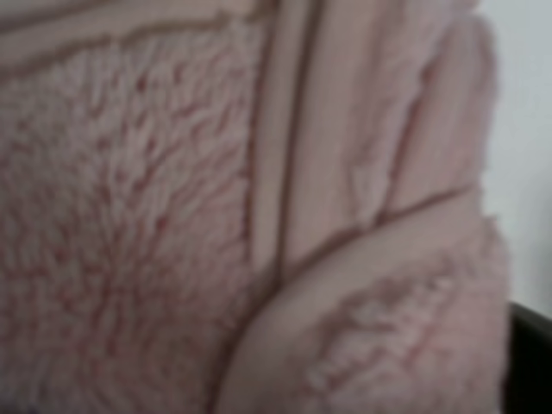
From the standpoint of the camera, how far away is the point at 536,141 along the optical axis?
5.42 inches

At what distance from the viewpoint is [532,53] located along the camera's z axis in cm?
13.2

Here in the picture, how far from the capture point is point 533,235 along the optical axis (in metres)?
0.143

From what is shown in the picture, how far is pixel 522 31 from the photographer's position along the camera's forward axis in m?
0.129

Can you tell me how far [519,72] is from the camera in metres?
0.132

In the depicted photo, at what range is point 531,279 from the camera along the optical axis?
145 mm

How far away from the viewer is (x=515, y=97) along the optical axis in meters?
0.133

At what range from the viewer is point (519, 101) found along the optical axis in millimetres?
133

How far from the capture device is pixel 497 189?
0.449 ft
